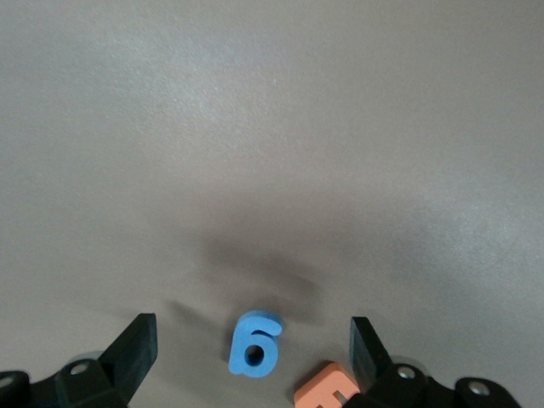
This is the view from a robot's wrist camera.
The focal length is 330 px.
the orange foam letter at pixel 323,388 z-depth (centimetres) = 16.8
distance from camera to the spot at pixel 332,35 (centimetres) = 15.3
the spot at pixel 294,121 observed depth (centimetres) = 15.8
the spot at pixel 508,240 range from camera (centimetres) = 16.6
depth of the spot at pixel 48,320 (centimetres) = 17.1
